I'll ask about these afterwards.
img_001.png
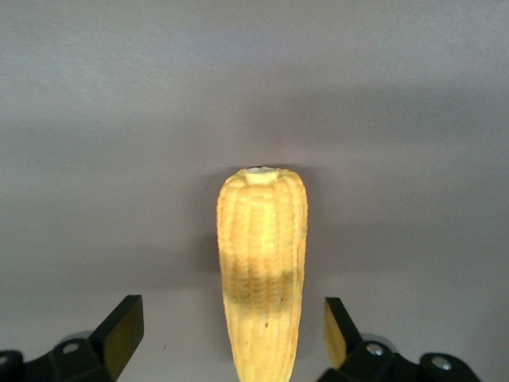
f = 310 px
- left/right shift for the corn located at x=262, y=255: 14 mm to the right
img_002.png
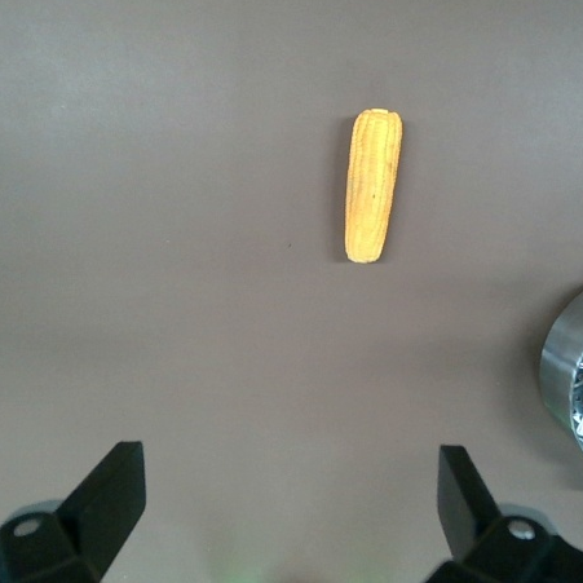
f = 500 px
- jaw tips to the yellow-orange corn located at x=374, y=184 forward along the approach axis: 354 mm
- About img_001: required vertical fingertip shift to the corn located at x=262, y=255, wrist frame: 28 mm up
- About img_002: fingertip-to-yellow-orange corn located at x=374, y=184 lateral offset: 59 mm to the right
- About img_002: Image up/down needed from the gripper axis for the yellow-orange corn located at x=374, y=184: up
